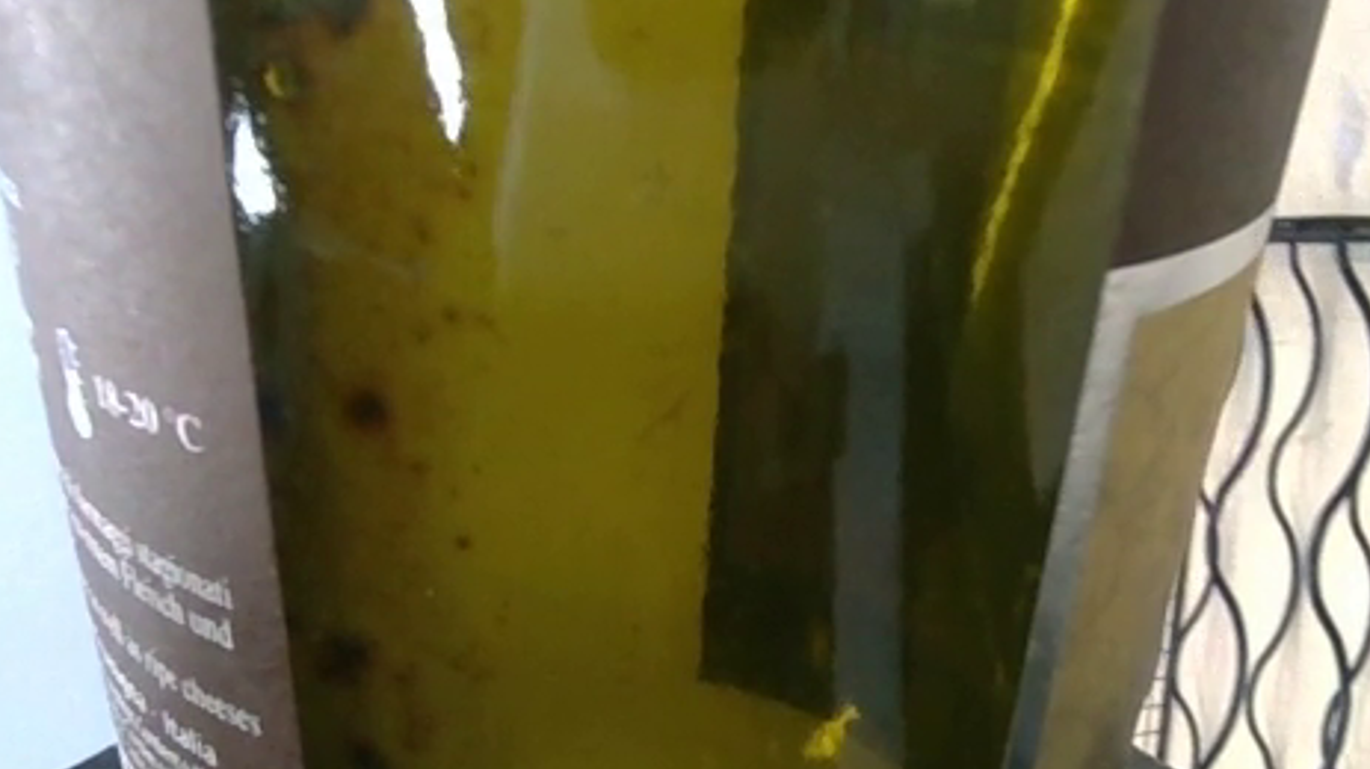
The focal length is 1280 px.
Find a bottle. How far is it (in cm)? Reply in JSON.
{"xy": [560, 87], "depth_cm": 4.7}
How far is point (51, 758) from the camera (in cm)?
55.4
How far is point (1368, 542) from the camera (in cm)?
47.3
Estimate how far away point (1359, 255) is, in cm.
47.7
